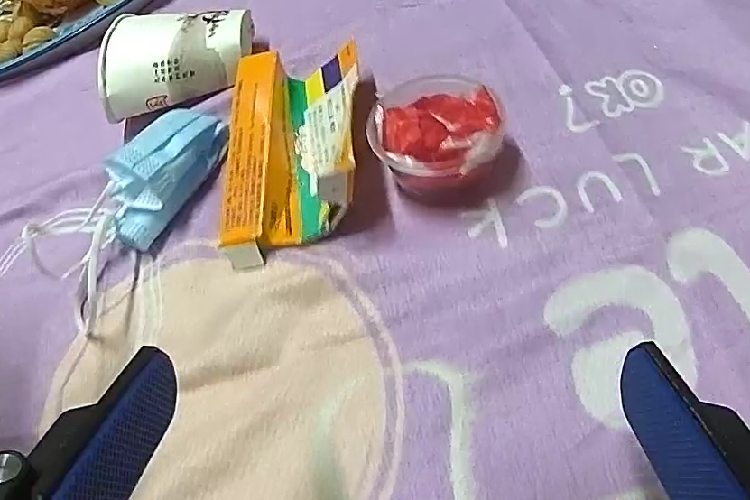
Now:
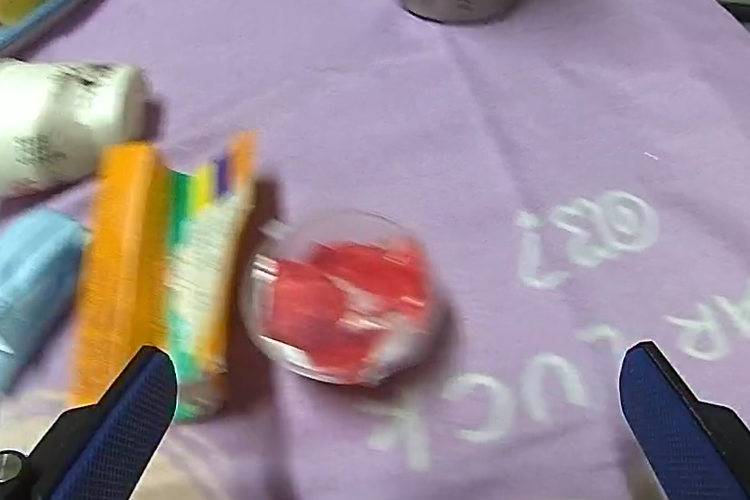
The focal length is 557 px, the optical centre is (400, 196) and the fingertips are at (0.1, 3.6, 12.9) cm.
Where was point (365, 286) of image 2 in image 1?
[454, 118]
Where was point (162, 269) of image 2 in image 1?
[289, 140]
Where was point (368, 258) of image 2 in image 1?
[455, 102]
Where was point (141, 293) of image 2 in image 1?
[276, 153]
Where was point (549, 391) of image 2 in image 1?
[596, 194]
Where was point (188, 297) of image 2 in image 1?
[312, 157]
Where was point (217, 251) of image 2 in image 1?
[335, 119]
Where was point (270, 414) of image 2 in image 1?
[386, 224]
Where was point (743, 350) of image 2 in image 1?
[741, 168]
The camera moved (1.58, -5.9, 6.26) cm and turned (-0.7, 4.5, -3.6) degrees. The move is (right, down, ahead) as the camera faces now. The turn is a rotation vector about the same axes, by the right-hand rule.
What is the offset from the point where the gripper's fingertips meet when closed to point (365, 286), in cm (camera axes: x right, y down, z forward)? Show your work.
Same point in image 1: (454, 118)
Lens distortion: small
Without the rotation = (454, 118) rotated by (0.7, -4.5, 3.6) degrees = (415, 114)
Parallax in y = 114 − 286 = -172 px
Pixels from centre = 114 − 196 = -82 px
Depth = (focal length × move down − pixels from centre × move ahead) / parallax = (557 × (-5.9) − (-82) × 6.26) / (-172) = (-3286.3 − (-513.32)) / (-172) = -2772.98 / (-172) = 16.1 cm
Right of the camera = (x − centre x) × depth / focal length = (365 − 400) × 16.1 / 557 = -1.0 cm
Down from the camera = (y − centre y) × depth / focal length = (286 − 196) × 16.1 / 557 = 2.6 cm
Offset = (right, down, depth) − fingertips = (-1.0, 2.6, 16.1) − (0.1, 3.6, 12.9) = (-1.1, -1.0, 3.2) cm
Between the fingers? no
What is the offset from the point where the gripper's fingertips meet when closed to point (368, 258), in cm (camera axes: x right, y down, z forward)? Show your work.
Same point in image 1: (455, 102)
Lens distortion: small
Without the rotation = (455, 102) rotated by (0.7, -4.5, 3.6) degrees = (417, 98)
Parallax in y = 98 − 258 = -160 px
Pixels from centre = 98 − 196 = -98 px
Depth = (focal length × move down − pixels from centre × move ahead) / parallax = (557 × (-5.9) − (-98) × 6.26) / (-160) = (-3286.3 − (-613.48)) / (-160) = -2672.82 / (-160) = 16.7 cm
Right of the camera = (x − centre x) × depth / focal length = (368 − 400) × 16.7 / 557 = -1.0 cm
Down from the camera = (y − centre y) × depth / focal length = (258 − 196) × 16.7 / 557 = 1.9 cm
Offset = (right, down, depth) − fingertips = (-1.0, 1.9, 16.7) − (0.1, 3.6, 12.9) = (-1.1, -1.7, 3.8) cm
Between the fingers? no
